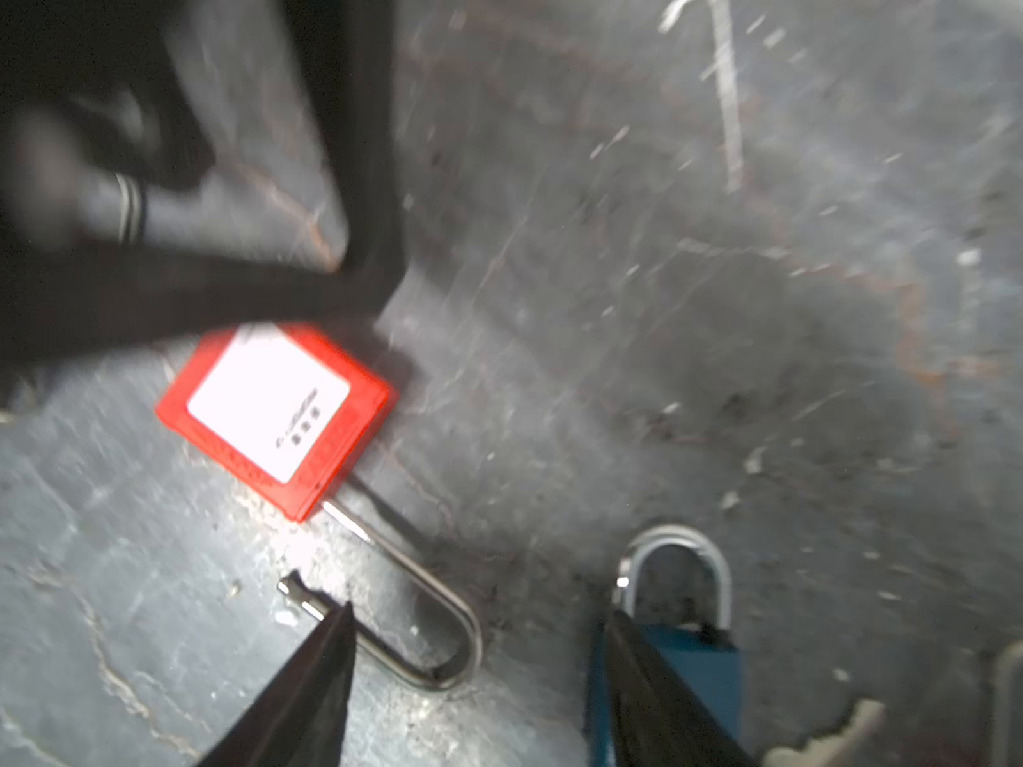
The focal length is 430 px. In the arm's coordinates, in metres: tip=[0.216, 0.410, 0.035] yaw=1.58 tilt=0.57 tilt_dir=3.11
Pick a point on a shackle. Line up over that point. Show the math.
Shackle: at (425, 638)
Where the gripper would land: (471, 580)
Error right in the picture ~ -0.013 m
Error up in the picture ~ -0.015 m
Picture right, in the arm's axes = (cos(yaw), sin(yaw)) = (cos(1.58), sin(1.58)) = (-0.009, 1.000)
Picture up, in the arm's axes = (-sin(yaw), cos(yaw)) = (-1.000, -0.009)
Move = error right * picture right + error up * picture up = -0.013 * (-0.009, 1.000) + (-0.015) * (-1.000, -0.009) = (0.015, -0.013) m
New position = tip + move = (0.216, 0.410) + (0.015, -0.013) = (0.231, 0.397) m
Distance to move = sqrt(0.015**2 + (-0.013)**2) = 0.01985 m
Lined up to begin with (within 0.02 m)? 0.01985 < 0.02, so yes
